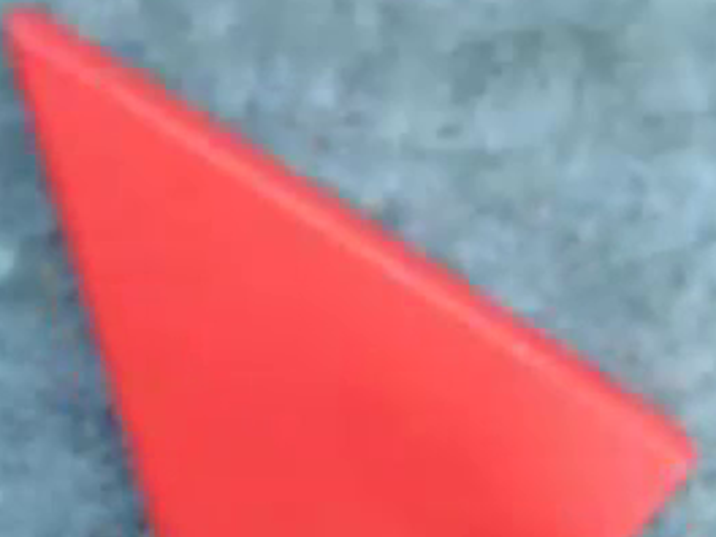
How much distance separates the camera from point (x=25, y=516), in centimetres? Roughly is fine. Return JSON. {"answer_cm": 11}
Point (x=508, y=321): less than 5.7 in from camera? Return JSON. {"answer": true}
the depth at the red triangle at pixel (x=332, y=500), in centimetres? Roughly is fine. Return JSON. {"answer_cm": 11}
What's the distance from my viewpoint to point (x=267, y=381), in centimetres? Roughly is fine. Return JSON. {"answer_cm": 10}
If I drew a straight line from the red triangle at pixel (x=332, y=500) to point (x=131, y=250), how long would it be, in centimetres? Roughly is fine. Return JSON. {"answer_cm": 3}
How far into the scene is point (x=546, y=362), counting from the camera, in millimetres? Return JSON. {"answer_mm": 104}
